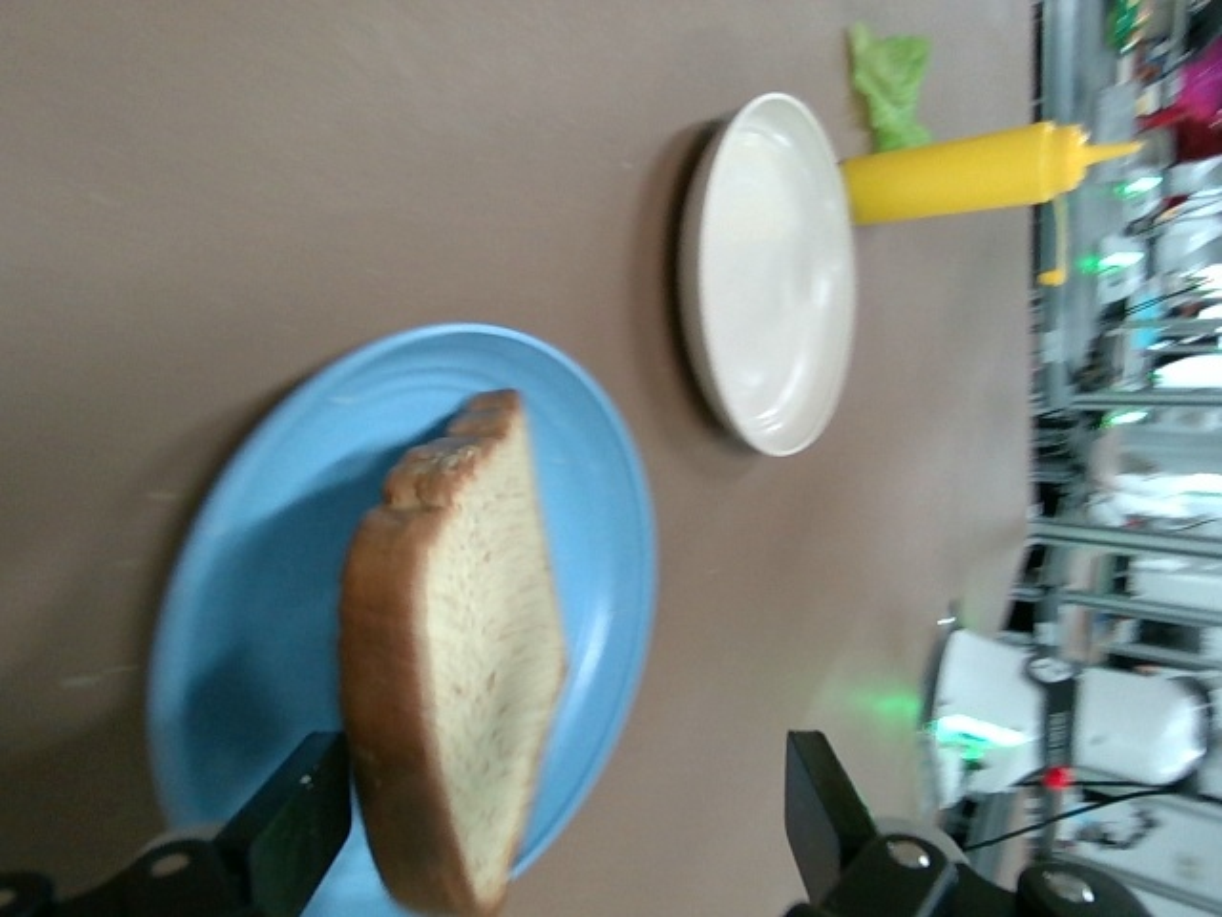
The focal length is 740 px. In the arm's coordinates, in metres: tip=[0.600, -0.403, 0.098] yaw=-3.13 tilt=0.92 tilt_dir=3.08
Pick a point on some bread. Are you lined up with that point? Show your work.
Bread: at (461, 669)
Where the gripper would land if it went straight down: (479, 710)
Gap right in the picture ≈ -0.006 m
Gap up in the picture ≈ 0.013 m
Picture right, in the arm's axes = (cos(yaw), sin(yaw)) = (cos(-3.13), sin(-3.13)) = (-1.000, -0.012)
Picture up, in the arm's axes = (-sin(yaw), cos(yaw)) = (0.012, -1.000)
Move = gap right · picture right + gap up · picture up = -0.006 · (-1.000, -0.012) + 0.013 · (0.012, -1.000) = (0.006, -0.013) m
New position = tip + move = (0.600, -0.403) + (0.006, -0.013) = (0.606, -0.416) m
Length of the move = √(0.006² + (-0.013)²) = 0.014 m
Lined up (within 0.02 m)? 0.014 < 0.02, so yes
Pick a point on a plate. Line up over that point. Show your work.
Plate: at (247, 574)
Where the gripper would land if it went straight down: (479, 710)
Gap right in the picture ≈ -0.021 m
Gap up in the picture ≈ 0.028 m
Picture right, in the arm's axes = (cos(yaw), sin(yaw)) = (cos(-3.13), sin(-3.13)) = (-1.000, -0.012)
Picture up, in the arm's axes = (-sin(yaw), cos(yaw)) = (0.012, -1.000)
Move = gap right · picture right + gap up · picture up = -0.021 · (-1.000, -0.012) + 0.028 · (0.012, -1.000) = (0.021, -0.028) m
New position = tip + move = (0.600, -0.403) + (0.021, -0.028) = (0.621, -0.431) m
Length of the move = √(0.021² + (-0.028)²) = 0.035 m
Already lined up (within 0.02 m)? 0.035 ≥ 0.02, so no
